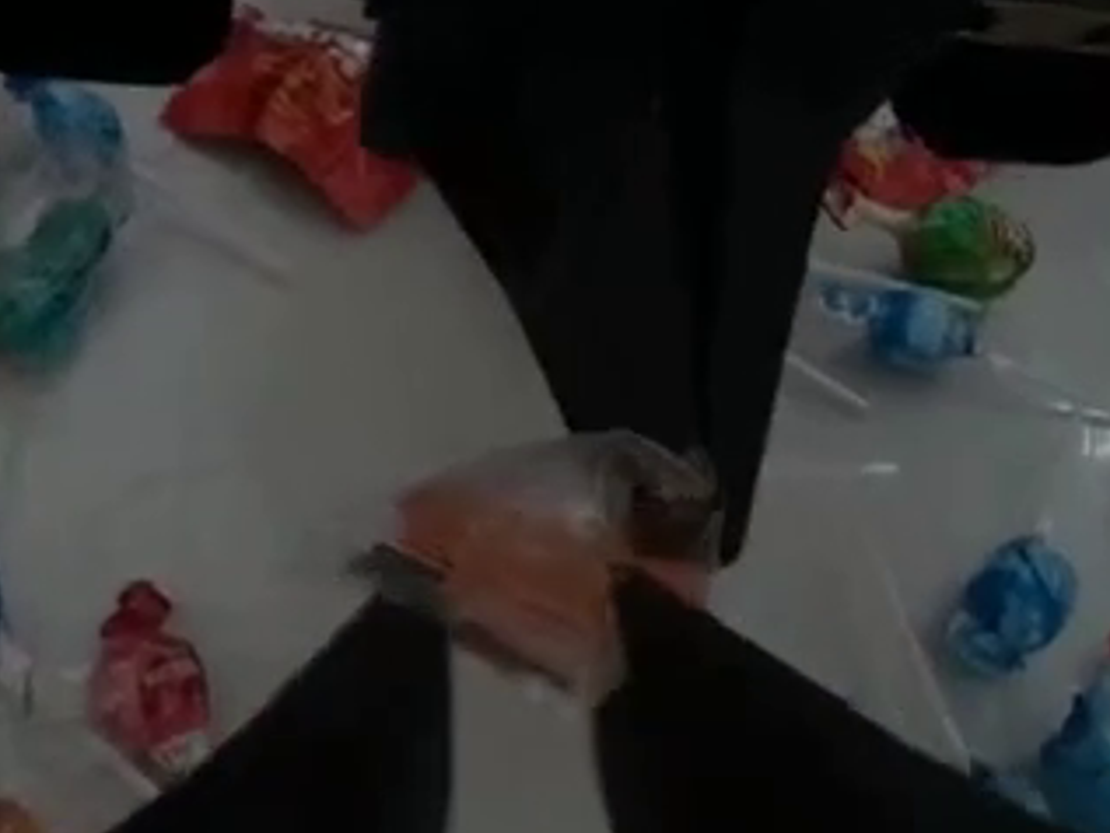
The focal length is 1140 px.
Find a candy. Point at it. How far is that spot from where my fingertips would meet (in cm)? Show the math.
Where the fingertips would meet: at (530, 612), depth: about 10.9 cm
Candy: at (1020, 593), depth: about 23.7 cm
Forward = object depth - fingertip depth = 23.7 - 10.9 = 12.8 cm
Right of the fingertips: about 11.5 cm
Down from the fingertips: about 1.8 cm
Total distance = sqrt(forward^2 + right^2 + down^2) = sqrt(12.8^2 + 11.5^2 + 1.8^2) = 17.3 cm
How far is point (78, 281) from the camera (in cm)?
26.6
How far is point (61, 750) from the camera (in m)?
0.200
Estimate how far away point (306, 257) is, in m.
0.289
